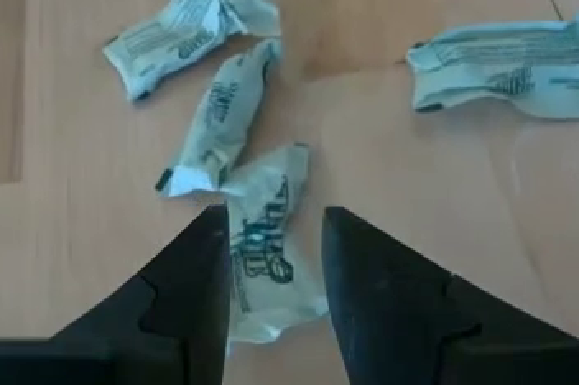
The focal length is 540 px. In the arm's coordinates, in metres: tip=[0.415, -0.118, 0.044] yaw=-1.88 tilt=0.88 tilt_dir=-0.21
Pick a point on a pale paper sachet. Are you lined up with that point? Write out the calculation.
Pale paper sachet: pixel (550, 66)
Where the gripper would land, going straight down: (282, 264)
Error right in the image ≈ 0.072 m
Error up in the image ≈ 0.047 m
Image right, in the arm's axes = (cos(yaw), sin(yaw)) = (cos(-1.88), sin(-1.88)) = (-0.304, -0.953)
Image up, in the arm's axes = (-sin(yaw), cos(yaw)) = (0.953, -0.304)
Move = error right · image right + error up · image up = 0.072 · (-0.304, -0.953) + 0.047 · (0.953, -0.304) = (0.023, -0.083) m
Goal = tip + move = (0.415, -0.118) + (0.023, -0.083) = (0.438, -0.201) m
Distance to move = √(0.023² + (-0.083)²) = 0.086 m
Lined up (within 0.02 m)? 0.086 ≥ 0.02, so no
